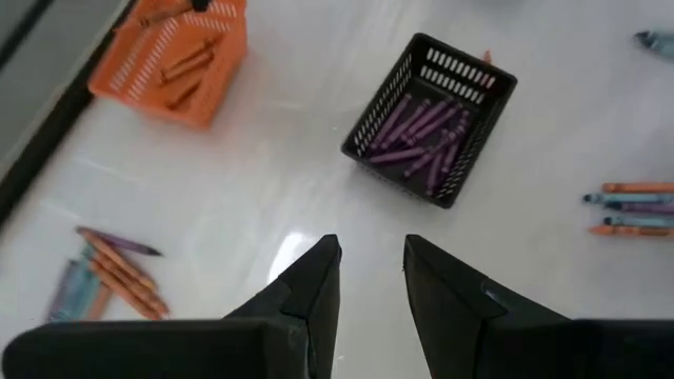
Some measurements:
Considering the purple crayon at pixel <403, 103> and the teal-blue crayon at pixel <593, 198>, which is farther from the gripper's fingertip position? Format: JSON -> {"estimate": "teal-blue crayon"}
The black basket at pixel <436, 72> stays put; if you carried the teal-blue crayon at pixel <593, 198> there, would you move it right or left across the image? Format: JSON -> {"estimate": "left"}
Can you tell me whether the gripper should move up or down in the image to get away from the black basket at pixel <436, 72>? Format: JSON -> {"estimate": "down"}
